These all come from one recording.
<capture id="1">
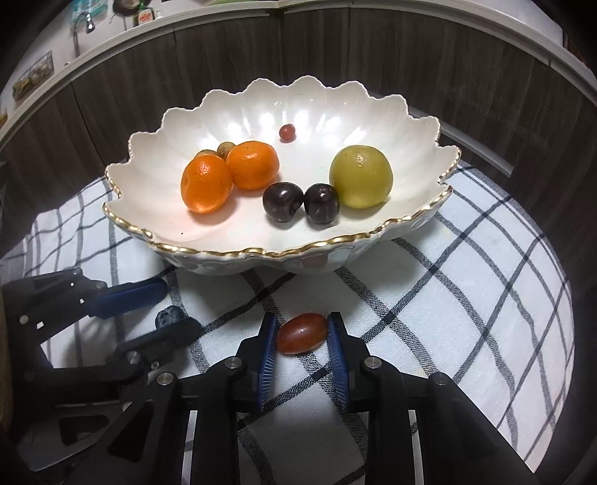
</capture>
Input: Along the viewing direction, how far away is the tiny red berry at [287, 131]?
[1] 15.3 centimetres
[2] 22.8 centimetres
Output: [2] 22.8 centimetres
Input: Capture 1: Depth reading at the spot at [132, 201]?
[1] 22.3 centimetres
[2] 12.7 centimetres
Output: [2] 12.7 centimetres
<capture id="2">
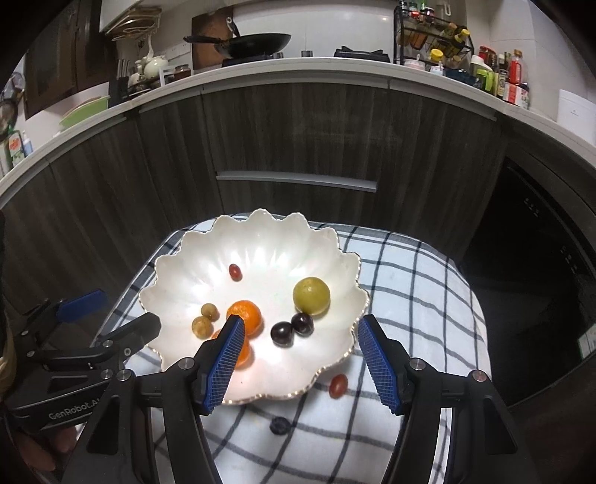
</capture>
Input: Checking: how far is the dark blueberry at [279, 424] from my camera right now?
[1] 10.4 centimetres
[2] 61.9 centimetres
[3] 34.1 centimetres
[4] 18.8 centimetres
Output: [4] 18.8 centimetres
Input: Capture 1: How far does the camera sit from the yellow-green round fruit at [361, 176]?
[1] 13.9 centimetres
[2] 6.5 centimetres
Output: [1] 13.9 centimetres
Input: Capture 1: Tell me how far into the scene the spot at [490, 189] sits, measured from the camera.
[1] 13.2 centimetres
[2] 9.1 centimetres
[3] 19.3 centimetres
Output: [3] 19.3 centimetres
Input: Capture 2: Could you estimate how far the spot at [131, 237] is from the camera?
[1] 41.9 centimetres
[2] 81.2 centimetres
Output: [2] 81.2 centimetres
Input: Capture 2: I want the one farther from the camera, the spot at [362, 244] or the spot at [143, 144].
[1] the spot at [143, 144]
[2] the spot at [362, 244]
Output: [1] the spot at [143, 144]
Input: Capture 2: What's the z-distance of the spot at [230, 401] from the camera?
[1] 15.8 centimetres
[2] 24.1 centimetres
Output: [1] 15.8 centimetres
